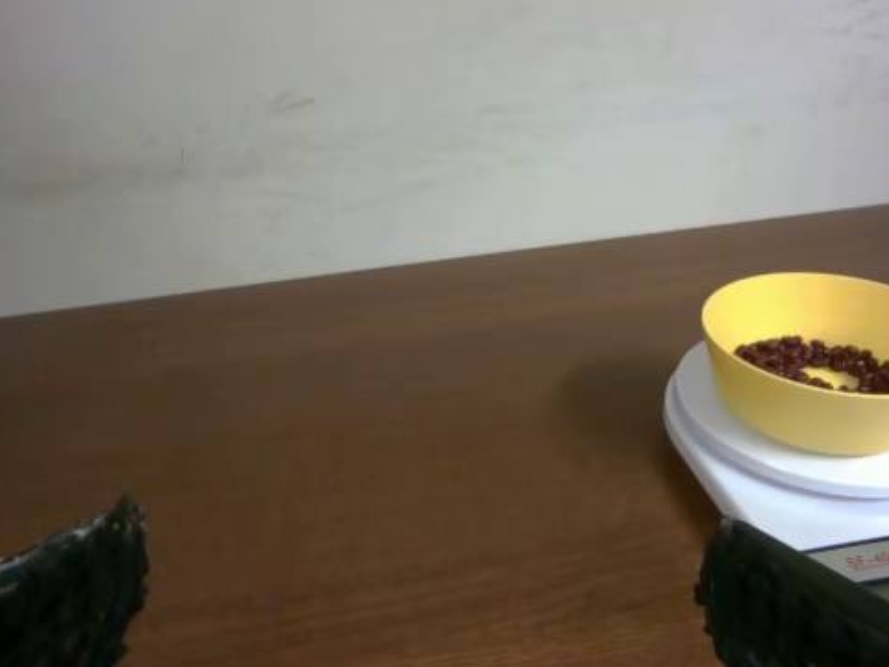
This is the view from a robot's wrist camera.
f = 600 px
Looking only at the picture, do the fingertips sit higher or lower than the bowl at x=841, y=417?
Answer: Lower
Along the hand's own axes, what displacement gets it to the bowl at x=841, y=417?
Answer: Right by 18.1cm; down by 7.7cm; forward by 15.1cm
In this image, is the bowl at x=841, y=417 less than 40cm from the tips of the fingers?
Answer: Yep
